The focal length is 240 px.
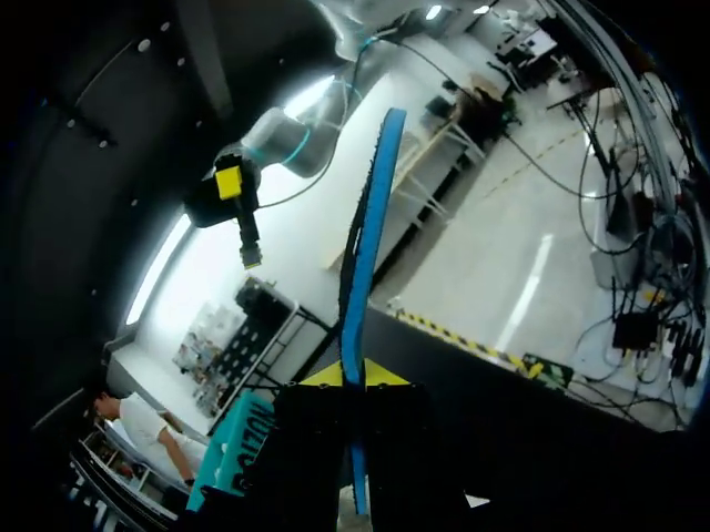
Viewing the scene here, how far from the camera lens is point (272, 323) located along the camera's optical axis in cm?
243.1

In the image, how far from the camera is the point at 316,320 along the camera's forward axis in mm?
2863

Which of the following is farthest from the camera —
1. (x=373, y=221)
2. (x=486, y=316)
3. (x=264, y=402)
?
(x=486, y=316)

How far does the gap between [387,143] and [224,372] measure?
302.3 cm

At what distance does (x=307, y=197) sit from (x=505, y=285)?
2481 millimetres

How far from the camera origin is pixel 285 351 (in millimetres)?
2850

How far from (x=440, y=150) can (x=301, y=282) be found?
3.024 m

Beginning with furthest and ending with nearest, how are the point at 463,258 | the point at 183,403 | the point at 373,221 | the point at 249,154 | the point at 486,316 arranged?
the point at 183,403, the point at 463,258, the point at 486,316, the point at 249,154, the point at 373,221

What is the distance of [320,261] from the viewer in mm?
2915

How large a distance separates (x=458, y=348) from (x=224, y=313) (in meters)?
2.879

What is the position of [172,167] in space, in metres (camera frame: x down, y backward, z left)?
(-1.389, -2.185, 2.452)

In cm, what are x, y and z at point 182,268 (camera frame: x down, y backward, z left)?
(-4.0, -257.2, 237.3)

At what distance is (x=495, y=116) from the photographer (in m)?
2.632

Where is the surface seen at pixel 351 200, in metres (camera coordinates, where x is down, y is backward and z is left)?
(-0.947, -3.000, 0.064)

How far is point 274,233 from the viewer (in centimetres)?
280.3

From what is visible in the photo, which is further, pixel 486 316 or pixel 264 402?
pixel 486 316

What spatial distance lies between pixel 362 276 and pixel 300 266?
2862 millimetres

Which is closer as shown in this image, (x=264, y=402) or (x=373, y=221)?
(x=373, y=221)

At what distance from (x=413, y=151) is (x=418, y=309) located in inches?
101.35

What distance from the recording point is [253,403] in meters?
0.509

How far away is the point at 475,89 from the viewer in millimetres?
2381

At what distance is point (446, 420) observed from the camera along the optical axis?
0.230 m

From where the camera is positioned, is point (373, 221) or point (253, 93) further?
point (253, 93)
